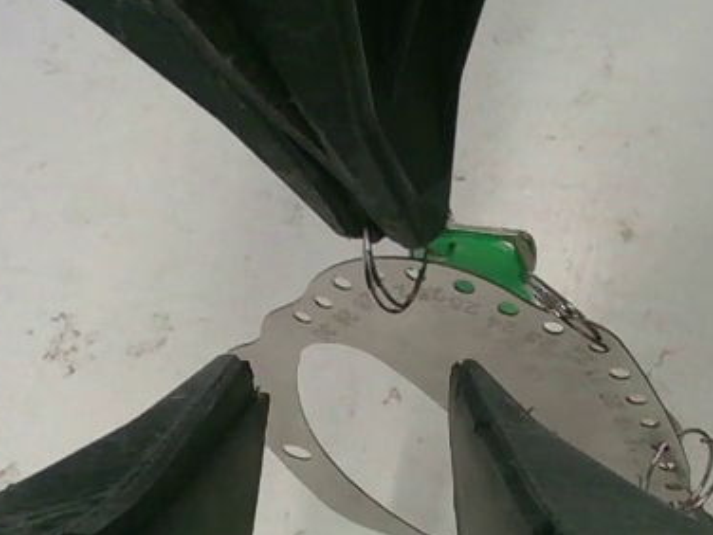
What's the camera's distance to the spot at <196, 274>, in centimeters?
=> Roughly 39.9 cm from the viewpoint.
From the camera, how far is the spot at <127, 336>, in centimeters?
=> 39.2 cm or so.
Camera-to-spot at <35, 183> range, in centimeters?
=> Estimated at 47.0 cm.
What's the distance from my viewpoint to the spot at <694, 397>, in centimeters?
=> Close to 29.7 cm.
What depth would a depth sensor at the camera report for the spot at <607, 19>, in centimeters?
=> It's roughly 40.6 cm from the lens.
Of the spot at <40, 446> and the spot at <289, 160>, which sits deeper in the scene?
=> Looks like the spot at <40, 446>.
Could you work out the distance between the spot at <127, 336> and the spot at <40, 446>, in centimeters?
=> 6.2 cm
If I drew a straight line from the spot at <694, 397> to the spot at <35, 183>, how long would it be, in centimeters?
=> Close to 36.5 cm.
